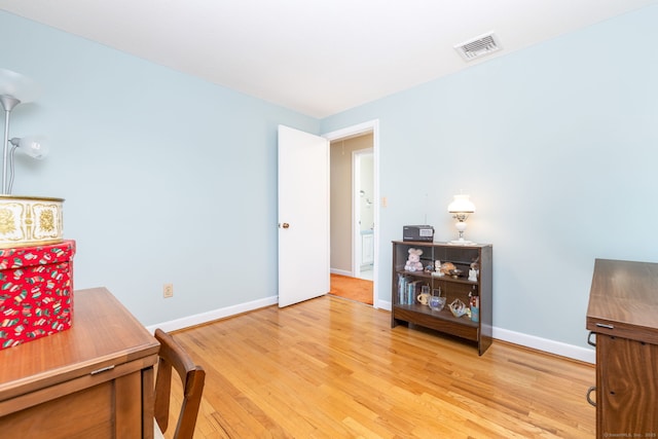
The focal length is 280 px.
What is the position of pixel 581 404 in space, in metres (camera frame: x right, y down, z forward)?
(1.38, 1.01, 1.56)

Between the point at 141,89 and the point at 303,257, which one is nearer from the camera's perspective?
the point at 141,89

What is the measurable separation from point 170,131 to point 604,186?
335 cm

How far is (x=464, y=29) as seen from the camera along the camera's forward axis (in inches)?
77.9

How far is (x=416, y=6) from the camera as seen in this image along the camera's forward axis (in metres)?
1.77

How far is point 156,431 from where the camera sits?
737 mm

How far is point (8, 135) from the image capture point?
1805mm

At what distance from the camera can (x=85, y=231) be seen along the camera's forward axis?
209 centimetres

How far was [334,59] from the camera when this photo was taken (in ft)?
7.76

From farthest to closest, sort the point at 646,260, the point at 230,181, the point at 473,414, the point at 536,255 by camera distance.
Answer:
the point at 230,181
the point at 536,255
the point at 646,260
the point at 473,414

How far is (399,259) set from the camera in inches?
108

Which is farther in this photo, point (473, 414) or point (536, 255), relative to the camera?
point (536, 255)

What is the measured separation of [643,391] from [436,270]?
6.07ft

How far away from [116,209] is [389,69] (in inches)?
100

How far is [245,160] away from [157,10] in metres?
1.41

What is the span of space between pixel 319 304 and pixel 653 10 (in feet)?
11.4

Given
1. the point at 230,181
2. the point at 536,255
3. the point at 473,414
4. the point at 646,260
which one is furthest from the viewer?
the point at 230,181

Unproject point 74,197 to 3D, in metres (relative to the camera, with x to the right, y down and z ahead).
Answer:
(-1.83, -0.16, 2.05)

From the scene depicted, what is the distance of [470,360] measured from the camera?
205 cm

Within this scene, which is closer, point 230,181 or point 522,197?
point 522,197

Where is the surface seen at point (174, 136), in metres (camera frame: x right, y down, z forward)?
(-1.37, -0.74, 2.53)

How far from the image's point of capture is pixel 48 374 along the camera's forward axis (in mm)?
509

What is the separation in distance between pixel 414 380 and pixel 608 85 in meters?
2.33
